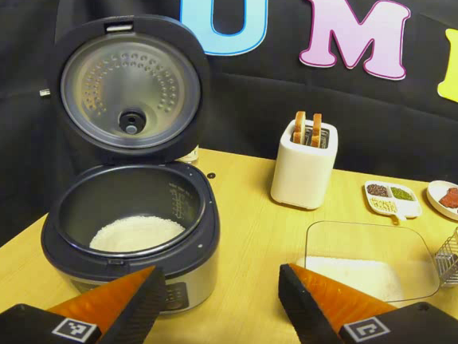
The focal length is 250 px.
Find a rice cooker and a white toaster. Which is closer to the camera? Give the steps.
Rice cooker: pixel (131, 253), depth ~ 23.6 cm
White toaster: pixel (303, 173), depth ~ 50.9 cm
Compare the depths: 23.6 < 50.9
Closer: rice cooker
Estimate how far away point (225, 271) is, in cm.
38.8
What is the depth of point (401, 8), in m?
0.518
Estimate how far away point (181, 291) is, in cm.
25.0
